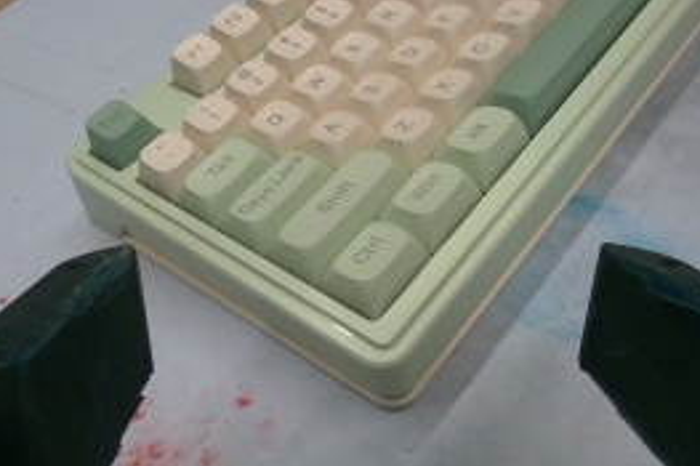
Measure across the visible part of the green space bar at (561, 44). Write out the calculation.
True size ~ 1.8 cm
Opposite edges: (544, 29), (589, 67)
Apparent size = sqrt((589 - 544)**2 + (67 - 29)**2) = 59 px
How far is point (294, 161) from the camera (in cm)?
16.1
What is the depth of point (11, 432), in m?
0.07
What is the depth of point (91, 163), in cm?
18.8
